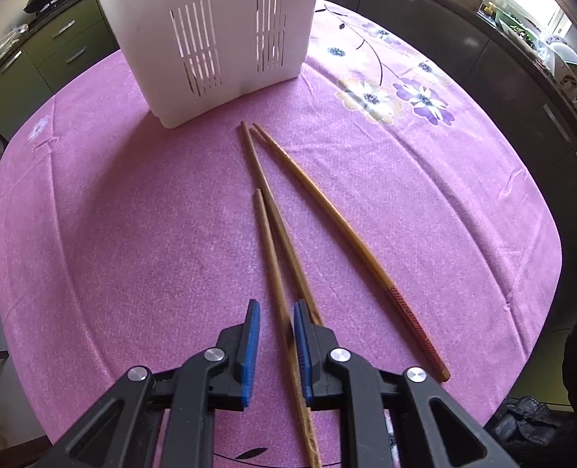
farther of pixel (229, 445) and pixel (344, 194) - Pixel (344, 194)
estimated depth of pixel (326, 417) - 11.5 centimeters
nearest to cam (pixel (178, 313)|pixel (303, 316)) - Pixel (303, 316)
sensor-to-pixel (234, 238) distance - 14.4 centimeters
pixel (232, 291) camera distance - 13.5 centimeters
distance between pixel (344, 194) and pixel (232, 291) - 9.3 centimeters
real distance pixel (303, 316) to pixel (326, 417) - 7.4 centimeters
